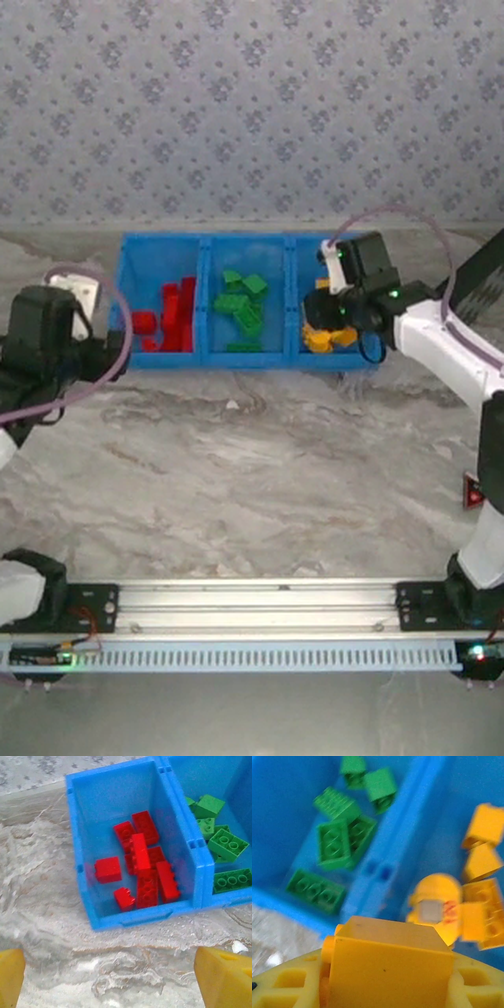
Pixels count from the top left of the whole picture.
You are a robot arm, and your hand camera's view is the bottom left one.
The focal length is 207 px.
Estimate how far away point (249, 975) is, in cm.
6.7
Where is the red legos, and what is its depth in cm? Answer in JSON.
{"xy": [145, 867], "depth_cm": 30.8}
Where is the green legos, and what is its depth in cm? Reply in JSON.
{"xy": [224, 845], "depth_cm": 32.0}
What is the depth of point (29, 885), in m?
0.384
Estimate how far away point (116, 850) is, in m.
0.386
